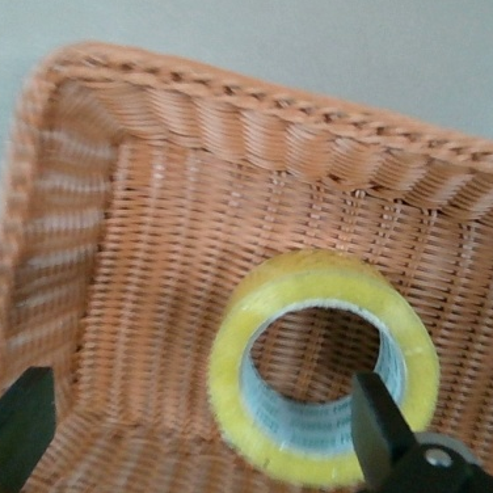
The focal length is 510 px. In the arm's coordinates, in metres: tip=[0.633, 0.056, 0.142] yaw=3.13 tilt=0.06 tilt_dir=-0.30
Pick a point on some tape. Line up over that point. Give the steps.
Tape: pixel (298, 441)
Spot straight below the gripper: (225, 322)
Error right in the picture ≈ 0.035 m
Error up in the picture ≈ -0.069 m
Picture right, in the arm's axes = (cos(yaw), sin(yaw)) = (cos(3.13), sin(3.13)) = (-1.000, 0.012)
Picture up, in the arm's axes = (-sin(yaw), cos(yaw)) = (-0.012, -1.000)
Move = error right × picture right + error up × picture up = 0.035 × (-1.000, 0.012) + (-0.069) × (-0.012, -1.000) = (-0.034, 0.069) m
Target = tip + move = (0.633, 0.056) + (-0.034, 0.069) = (0.599, 0.125) m
Distance to move = √((-0.034)² + 0.069²) = 0.077 m
Lined up to begin with (within 0.02 m)? 0.077 ≥ 0.02, so no
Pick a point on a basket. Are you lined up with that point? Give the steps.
Basket: pixel (160, 172)
Spot straight below the gripper: (225, 322)
Error right in the picture ≈ -0.040 m
Error up in the picture ≈ 0.074 m
Picture right, in the arm's axes = (cos(yaw), sin(yaw)) = (cos(3.13), sin(3.13)) = (-1.000, 0.012)
Picture up, in the arm's axes = (-sin(yaw), cos(yaw)) = (-0.012, -1.000)
Move = error right × picture right + error up × picture up = -0.040 × (-1.000, 0.012) + 0.074 × (-0.012, -1.000) = (0.039, -0.074) m
Target = tip + move = (0.633, 0.056) + (0.039, -0.074) = (0.672, -0.018) m
Distance to move = √(0.039² + (-0.074)²) = 0.084 m
Lined up (within 0.02 m)? 0.084 ≥ 0.02, so no
